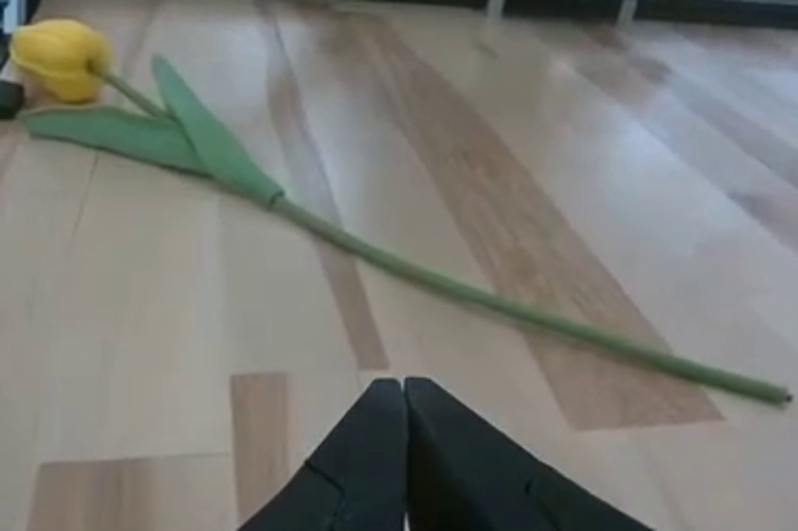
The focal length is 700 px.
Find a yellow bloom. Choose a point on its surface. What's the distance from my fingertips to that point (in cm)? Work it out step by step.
Where the fingertips would meet: pixel (402, 402), depth ≈ 10.9 cm
Yellow bloom: pixel (60, 47), depth ≈ 29.1 cm
Forward = object depth - fingertip depth = 29.1 - 10.9 = 18.2 cm
Right of the fingertips ≈ -12.6 cm
Down from the fingertips ≈ -11.9 cm
Distance = √(forward² + right² + down²) = √(18.2² + (-12.6)² + (-11.9)²) = 25.1 cm
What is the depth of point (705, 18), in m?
0.554
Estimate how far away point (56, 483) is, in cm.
15.1
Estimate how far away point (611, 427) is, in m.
0.182
